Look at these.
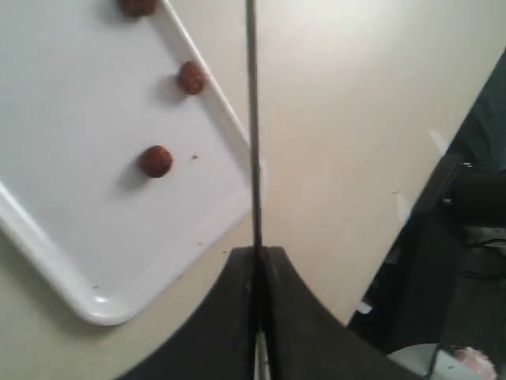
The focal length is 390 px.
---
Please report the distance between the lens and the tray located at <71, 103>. approx. 27.3 centimetres
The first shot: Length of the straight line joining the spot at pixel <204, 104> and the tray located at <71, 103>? approx. 10.4 centimetres
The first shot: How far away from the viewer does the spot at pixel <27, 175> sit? approx. 25.7 centimetres
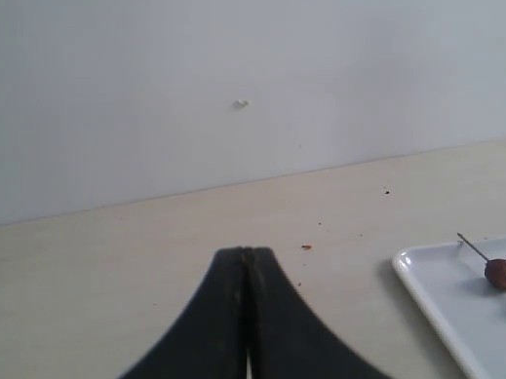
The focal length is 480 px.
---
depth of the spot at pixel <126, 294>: approx. 48.9 centimetres
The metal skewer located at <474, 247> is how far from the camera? approx. 50.6 centimetres
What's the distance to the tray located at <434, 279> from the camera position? approx. 46.8 centimetres
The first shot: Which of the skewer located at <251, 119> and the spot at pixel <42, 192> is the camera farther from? the skewer located at <251, 119>
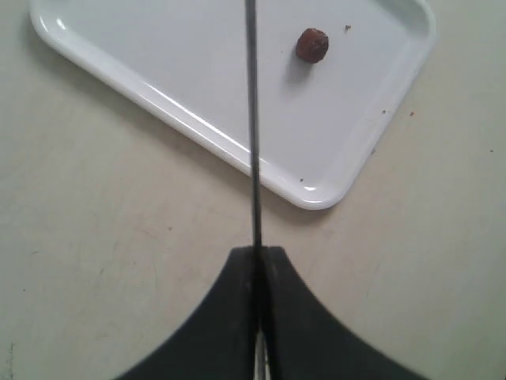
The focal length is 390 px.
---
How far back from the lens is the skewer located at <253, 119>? approx. 29.1 centimetres
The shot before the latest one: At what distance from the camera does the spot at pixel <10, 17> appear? approx. 53.9 centimetres
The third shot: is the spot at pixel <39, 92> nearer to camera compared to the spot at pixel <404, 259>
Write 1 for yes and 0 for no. 1
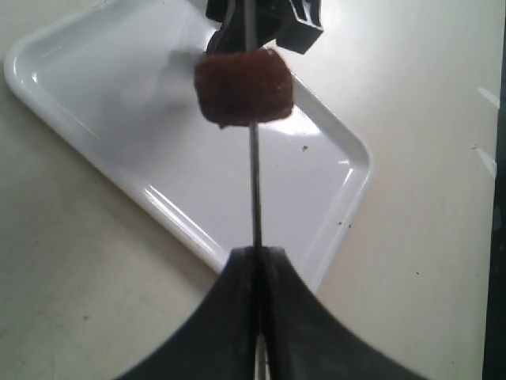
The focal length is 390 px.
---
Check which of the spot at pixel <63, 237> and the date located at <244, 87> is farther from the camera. the spot at pixel <63, 237>
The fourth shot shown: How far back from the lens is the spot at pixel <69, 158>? approx. 24.3 centimetres
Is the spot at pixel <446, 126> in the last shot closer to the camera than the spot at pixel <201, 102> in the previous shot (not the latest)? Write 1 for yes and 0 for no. 0
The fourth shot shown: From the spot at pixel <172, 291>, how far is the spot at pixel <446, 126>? approx. 37.1 centimetres
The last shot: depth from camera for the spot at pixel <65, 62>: approx. 26.7 centimetres
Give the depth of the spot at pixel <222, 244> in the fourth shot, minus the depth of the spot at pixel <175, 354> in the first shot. 19.9 centimetres
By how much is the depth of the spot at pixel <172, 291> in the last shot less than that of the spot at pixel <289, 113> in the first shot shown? 15.0 centimetres
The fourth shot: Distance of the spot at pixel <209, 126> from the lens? approx. 30.0 centimetres
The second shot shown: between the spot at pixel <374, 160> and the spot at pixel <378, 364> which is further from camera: the spot at pixel <374, 160>
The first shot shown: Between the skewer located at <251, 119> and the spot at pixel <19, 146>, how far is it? approx. 18.5 centimetres
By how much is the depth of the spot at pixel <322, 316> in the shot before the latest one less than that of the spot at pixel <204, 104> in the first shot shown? 25.5 centimetres
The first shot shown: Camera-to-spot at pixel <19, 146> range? approx. 25.5 centimetres
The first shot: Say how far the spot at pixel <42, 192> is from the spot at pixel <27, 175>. approx. 1.5 centimetres
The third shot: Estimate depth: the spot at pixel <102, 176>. approx. 27.4 centimetres
